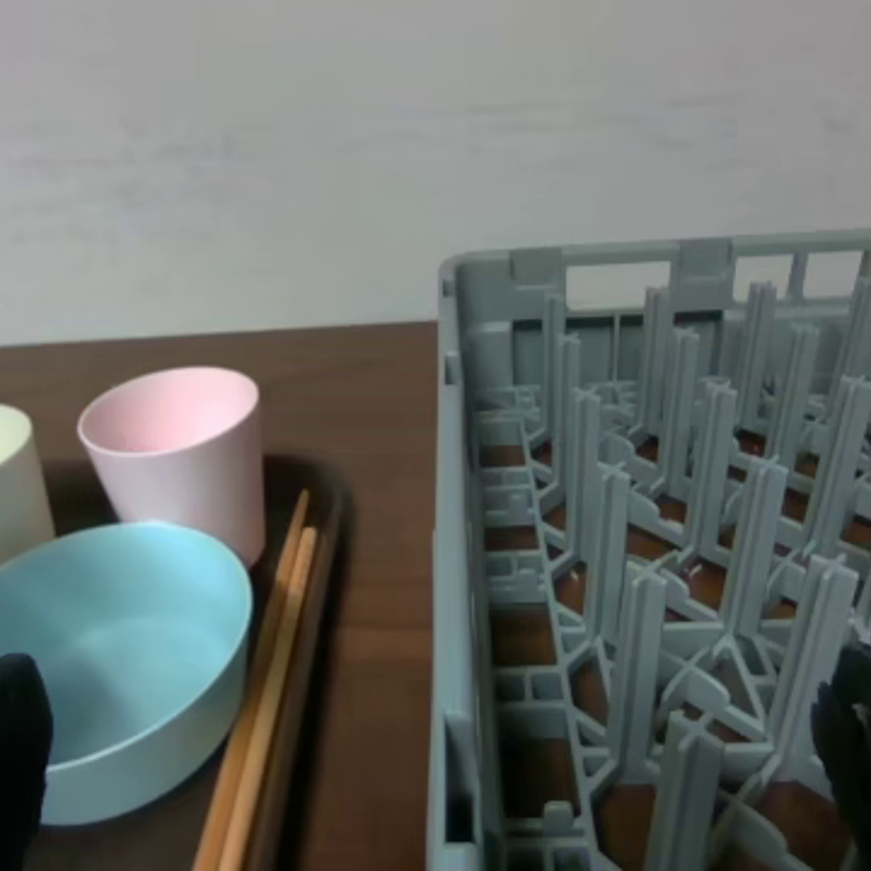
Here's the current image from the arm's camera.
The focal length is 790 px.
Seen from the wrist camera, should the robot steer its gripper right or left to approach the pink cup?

left

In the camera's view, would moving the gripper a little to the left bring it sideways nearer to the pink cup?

yes

